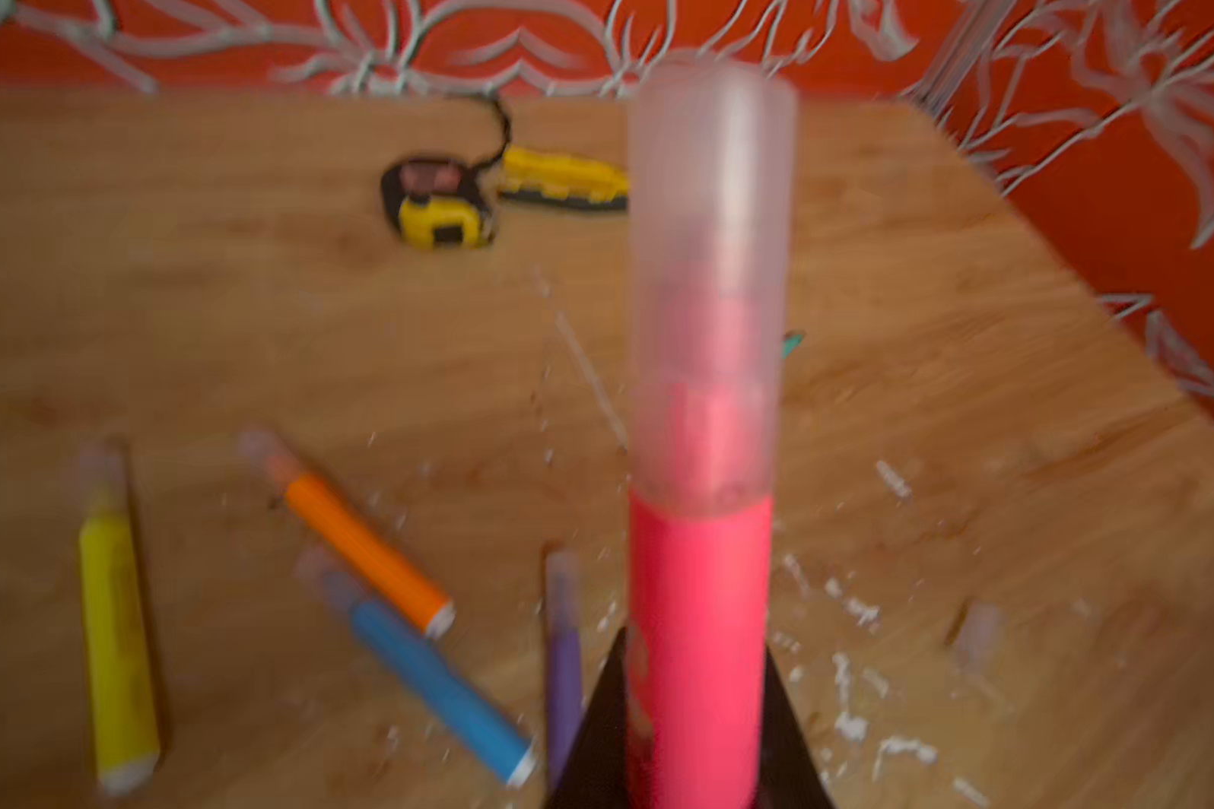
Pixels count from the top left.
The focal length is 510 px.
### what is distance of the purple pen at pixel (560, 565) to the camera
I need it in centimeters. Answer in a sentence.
The distance between the lens and the purple pen at pixel (560, 565) is 26.3 centimeters.

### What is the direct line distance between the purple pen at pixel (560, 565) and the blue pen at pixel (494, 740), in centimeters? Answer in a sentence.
The purple pen at pixel (560, 565) and the blue pen at pixel (494, 740) are 7.2 centimeters apart.

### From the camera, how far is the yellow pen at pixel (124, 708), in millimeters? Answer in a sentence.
From the lens, the yellow pen at pixel (124, 708) is about 191 millimeters away.

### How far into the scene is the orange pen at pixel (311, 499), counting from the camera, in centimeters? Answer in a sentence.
The orange pen at pixel (311, 499) has a depth from the camera of 24.4 centimeters.

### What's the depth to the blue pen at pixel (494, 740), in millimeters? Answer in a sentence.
The blue pen at pixel (494, 740) sits 214 millimeters from the camera.

